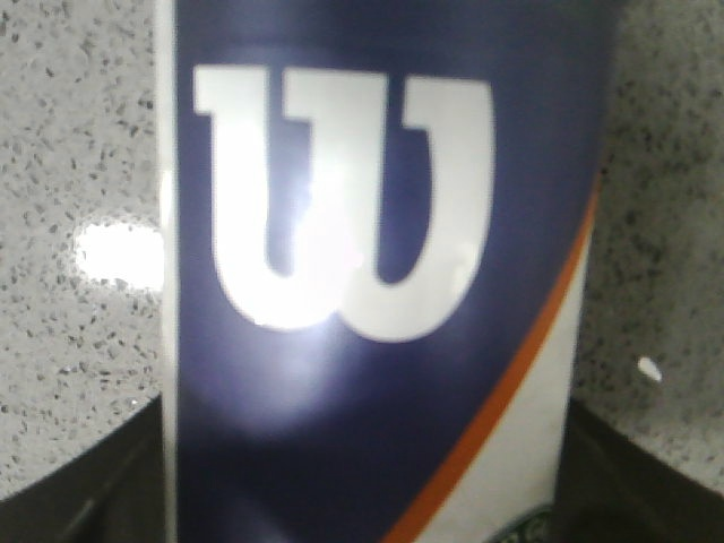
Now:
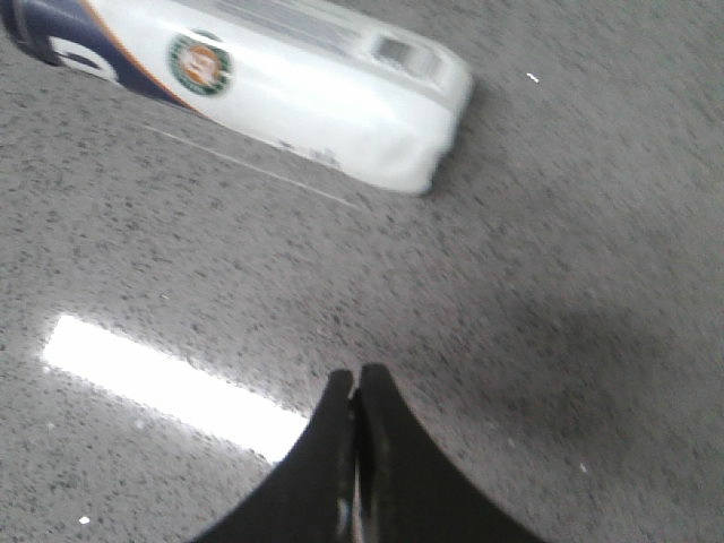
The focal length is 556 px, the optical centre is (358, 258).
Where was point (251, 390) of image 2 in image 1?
out of view
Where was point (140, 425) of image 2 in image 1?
out of view
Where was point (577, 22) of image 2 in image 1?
out of view
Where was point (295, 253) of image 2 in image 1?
[88, 360]
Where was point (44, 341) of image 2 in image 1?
out of view
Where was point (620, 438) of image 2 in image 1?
out of view
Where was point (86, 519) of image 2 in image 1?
out of view
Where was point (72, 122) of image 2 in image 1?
out of view
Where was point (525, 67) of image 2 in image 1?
out of view
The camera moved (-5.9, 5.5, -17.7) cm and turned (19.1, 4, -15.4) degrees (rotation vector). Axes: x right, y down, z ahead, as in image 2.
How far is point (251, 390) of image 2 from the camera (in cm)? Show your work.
In image 1: out of view, so can't triangulate
Depth ≈ 29.8 cm
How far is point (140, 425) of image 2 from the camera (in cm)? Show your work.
In image 1: out of view, so can't triangulate
Depth ≈ 29.5 cm
